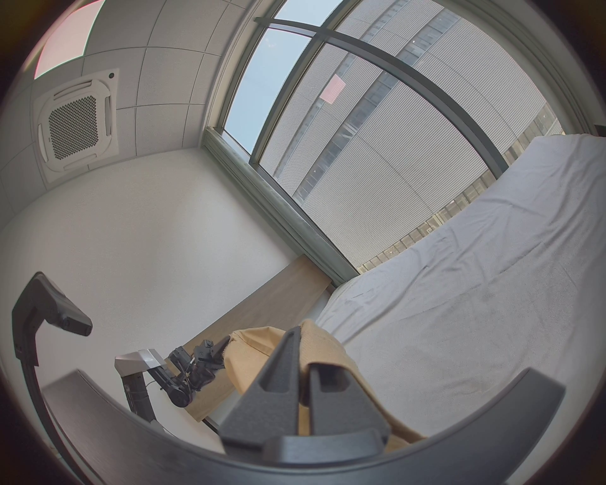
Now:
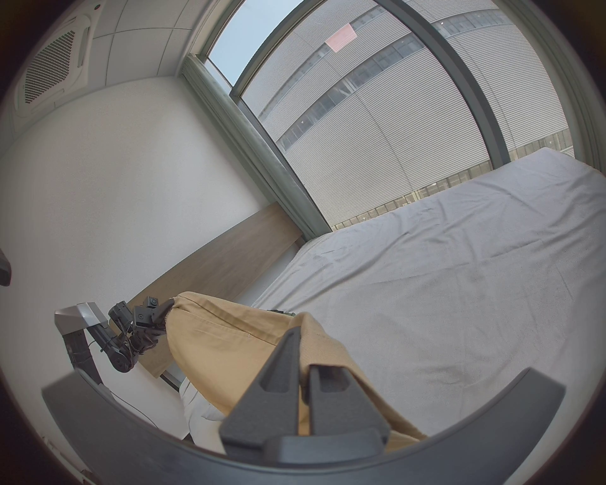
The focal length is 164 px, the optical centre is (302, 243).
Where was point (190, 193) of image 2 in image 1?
[226, 254]
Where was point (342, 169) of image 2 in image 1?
[358, 216]
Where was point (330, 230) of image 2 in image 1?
[358, 273]
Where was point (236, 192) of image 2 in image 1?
[266, 249]
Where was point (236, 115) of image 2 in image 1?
[256, 180]
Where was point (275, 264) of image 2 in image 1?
[309, 312]
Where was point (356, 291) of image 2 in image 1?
[385, 329]
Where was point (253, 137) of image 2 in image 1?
[276, 200]
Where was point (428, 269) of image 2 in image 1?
[446, 297]
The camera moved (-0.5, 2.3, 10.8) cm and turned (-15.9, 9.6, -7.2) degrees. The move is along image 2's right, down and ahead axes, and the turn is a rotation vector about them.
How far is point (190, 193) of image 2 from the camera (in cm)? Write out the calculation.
In image 1: (226, 254)
Lens distortion: too large to triangulate
Depth by eye ≈ 102.4 cm
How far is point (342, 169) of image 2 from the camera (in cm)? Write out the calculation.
In image 1: (358, 216)
Lens distortion: small
Without the rotation = (358, 216) rotated by (15.9, -9.6, 7.2) degrees = (338, 174)
Shift in y = 174 - 169 = 5 px, too small to triangulate
Depth by eye ≈ 115.2 cm
